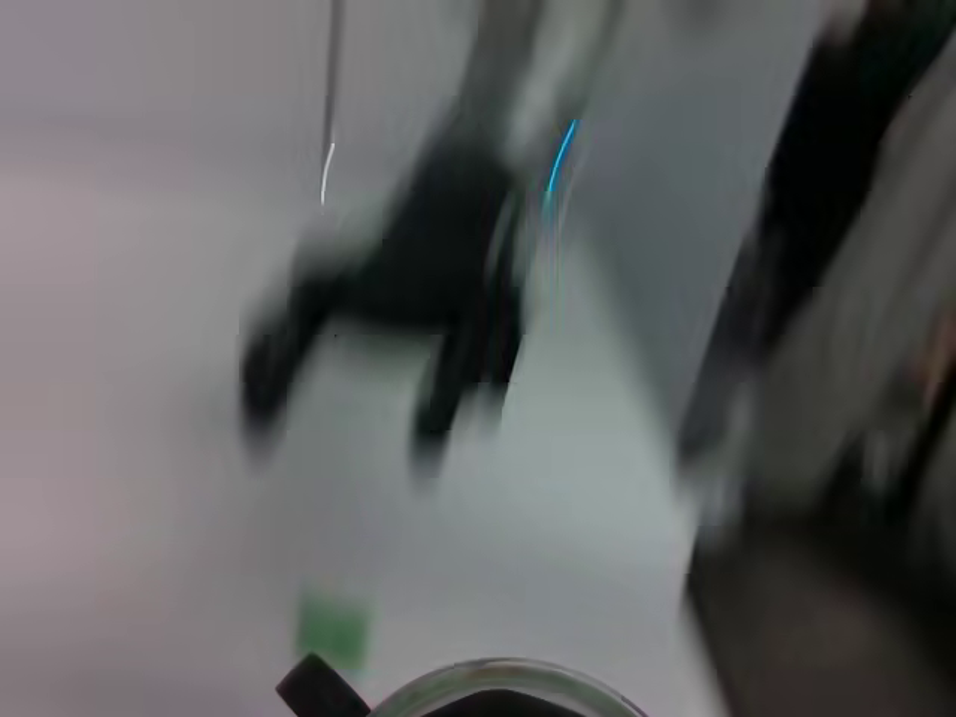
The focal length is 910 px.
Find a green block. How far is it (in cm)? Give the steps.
Position in the image: (333, 626)
Edges: (297, 624), (368, 640)
Span in pixels = √((368 − 297)² + (640 − 624)²) = 73 px
Real span ≈ 3.2 cm
Distance from the camera = focal length × real span / span in pixels = 910 × 3.2 / 73 = 39.9 cm
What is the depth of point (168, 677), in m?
0.371
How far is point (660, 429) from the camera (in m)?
0.555
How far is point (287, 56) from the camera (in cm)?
76.6
